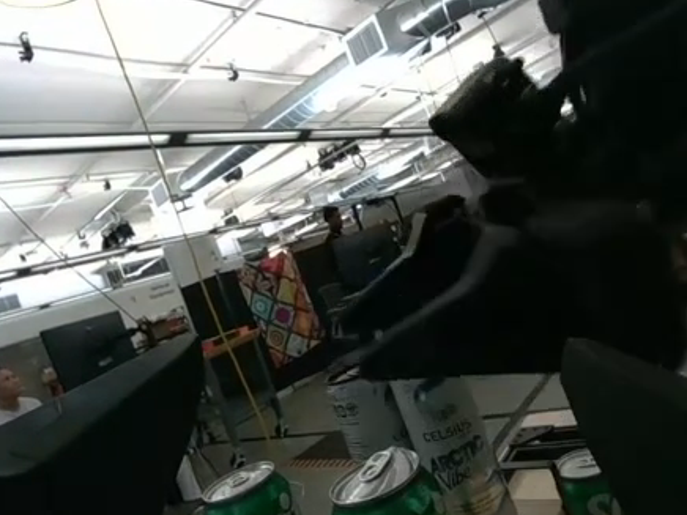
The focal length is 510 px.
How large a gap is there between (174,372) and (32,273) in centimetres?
512.0

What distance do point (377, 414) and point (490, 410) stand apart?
10.514 ft

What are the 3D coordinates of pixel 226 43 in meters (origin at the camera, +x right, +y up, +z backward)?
(-0.822, 1.498, -3.584)

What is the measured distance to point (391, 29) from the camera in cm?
360.2

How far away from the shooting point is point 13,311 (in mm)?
4268

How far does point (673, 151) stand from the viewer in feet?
0.733

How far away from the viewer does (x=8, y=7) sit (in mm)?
2606

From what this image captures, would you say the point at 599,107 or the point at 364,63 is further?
the point at 364,63

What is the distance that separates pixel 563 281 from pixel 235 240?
5279mm

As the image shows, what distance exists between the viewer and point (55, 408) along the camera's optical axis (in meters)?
0.071

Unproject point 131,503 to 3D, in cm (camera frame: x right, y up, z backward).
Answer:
(-3.2, -3.7, -7.6)

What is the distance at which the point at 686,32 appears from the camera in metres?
0.214

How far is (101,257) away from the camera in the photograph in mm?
4756

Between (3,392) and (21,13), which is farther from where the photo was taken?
(3,392)

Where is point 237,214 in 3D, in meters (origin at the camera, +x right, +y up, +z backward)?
(-1.105, 0.439, -5.308)

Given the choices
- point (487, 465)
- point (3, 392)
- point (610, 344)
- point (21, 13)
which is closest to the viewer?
point (610, 344)

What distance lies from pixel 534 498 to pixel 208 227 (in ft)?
16.684

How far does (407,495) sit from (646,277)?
0.590ft

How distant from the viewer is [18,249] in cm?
442.8

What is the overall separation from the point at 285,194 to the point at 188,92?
1.674 metres

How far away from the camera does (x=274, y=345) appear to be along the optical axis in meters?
5.546

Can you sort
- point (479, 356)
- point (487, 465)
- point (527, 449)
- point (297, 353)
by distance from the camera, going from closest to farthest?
point (479, 356), point (487, 465), point (527, 449), point (297, 353)

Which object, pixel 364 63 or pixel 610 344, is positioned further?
pixel 364 63
